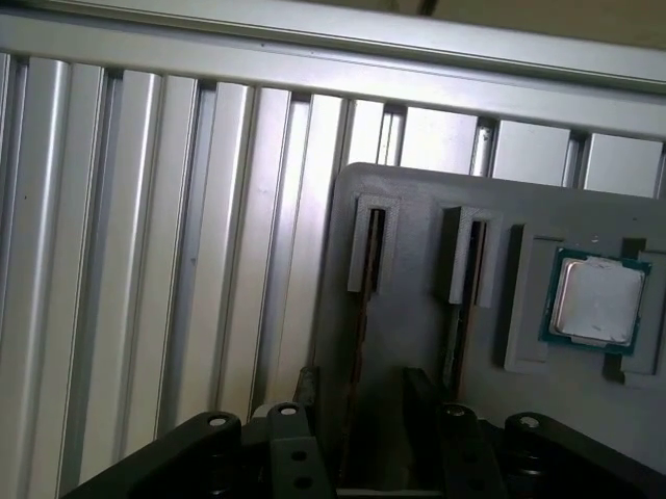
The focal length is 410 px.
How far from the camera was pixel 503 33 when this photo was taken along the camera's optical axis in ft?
0.553

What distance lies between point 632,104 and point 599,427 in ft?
0.444

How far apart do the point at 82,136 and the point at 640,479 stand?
21.1cm

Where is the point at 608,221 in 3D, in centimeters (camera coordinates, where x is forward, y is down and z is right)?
(16.3, -1.3, 11.0)

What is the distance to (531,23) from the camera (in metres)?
0.175

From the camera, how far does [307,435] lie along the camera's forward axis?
0.096 metres

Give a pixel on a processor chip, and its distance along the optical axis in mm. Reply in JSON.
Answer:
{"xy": [596, 301], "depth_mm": 154}

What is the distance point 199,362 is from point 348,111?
0.123 metres

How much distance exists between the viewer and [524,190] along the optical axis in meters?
0.163

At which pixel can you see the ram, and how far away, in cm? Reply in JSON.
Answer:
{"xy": [359, 344], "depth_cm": 15.7}

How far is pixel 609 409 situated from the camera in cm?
16.8

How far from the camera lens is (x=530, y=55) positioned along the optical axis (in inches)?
6.65

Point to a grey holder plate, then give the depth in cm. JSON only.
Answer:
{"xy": [417, 207], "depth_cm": 16.4}

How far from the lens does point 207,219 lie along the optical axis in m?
0.172

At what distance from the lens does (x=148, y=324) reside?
17.4 centimetres

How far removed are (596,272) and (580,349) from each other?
35 millimetres

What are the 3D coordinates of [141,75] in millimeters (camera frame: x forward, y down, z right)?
(170, -74, -80)
